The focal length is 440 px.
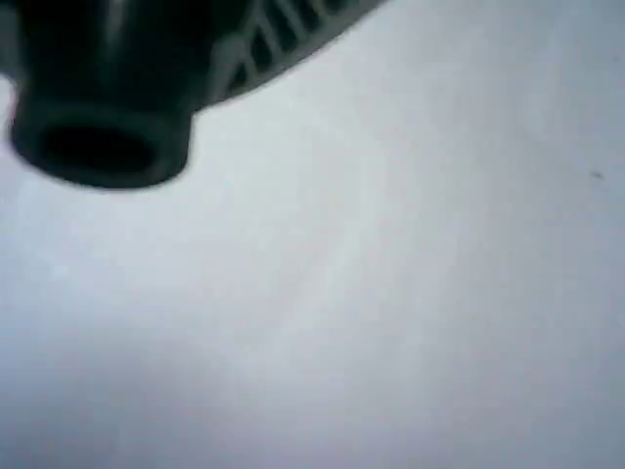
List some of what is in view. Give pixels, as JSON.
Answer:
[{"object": "sleeve", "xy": [99, 137]}]

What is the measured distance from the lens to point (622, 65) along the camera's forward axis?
0.160 meters
